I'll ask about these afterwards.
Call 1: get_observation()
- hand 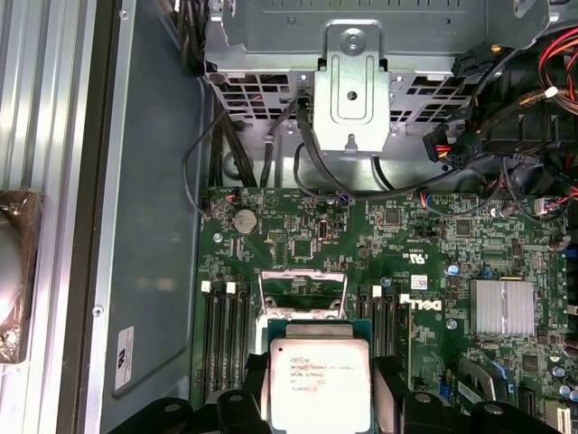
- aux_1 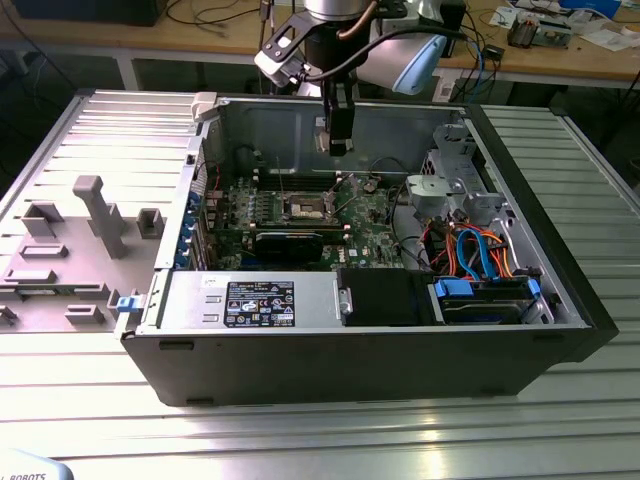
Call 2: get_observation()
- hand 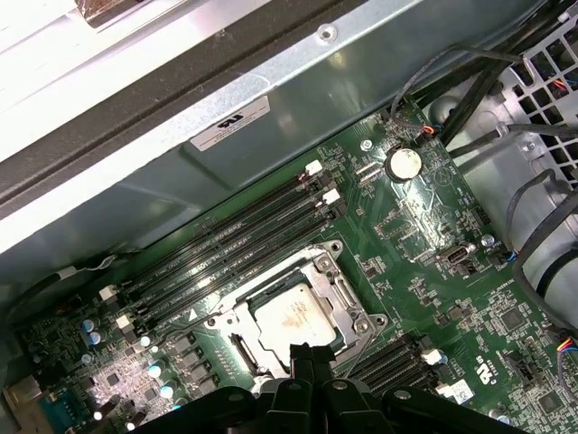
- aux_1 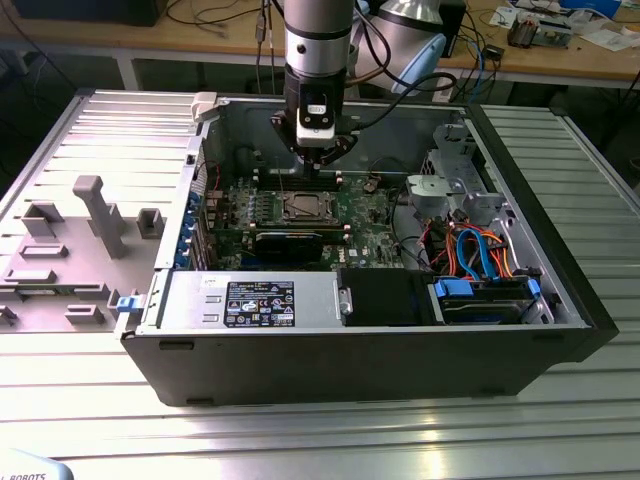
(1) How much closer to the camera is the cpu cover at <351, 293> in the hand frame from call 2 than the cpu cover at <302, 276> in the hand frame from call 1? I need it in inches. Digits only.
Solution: 2.7
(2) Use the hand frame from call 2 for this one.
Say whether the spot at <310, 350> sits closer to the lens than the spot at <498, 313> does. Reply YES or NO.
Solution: YES
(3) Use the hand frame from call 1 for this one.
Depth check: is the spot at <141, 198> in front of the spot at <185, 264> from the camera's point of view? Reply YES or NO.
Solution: YES
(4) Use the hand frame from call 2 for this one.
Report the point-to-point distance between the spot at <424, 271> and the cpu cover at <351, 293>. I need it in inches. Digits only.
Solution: 2.0
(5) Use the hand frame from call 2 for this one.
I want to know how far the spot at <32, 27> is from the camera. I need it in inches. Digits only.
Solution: 10.4
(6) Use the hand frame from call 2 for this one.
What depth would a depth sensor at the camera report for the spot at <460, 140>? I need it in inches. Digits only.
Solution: 9.9
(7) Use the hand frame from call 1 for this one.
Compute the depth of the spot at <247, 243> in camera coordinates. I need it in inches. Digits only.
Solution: 11.9
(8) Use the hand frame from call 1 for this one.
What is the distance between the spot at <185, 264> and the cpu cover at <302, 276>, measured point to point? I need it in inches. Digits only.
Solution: 3.7
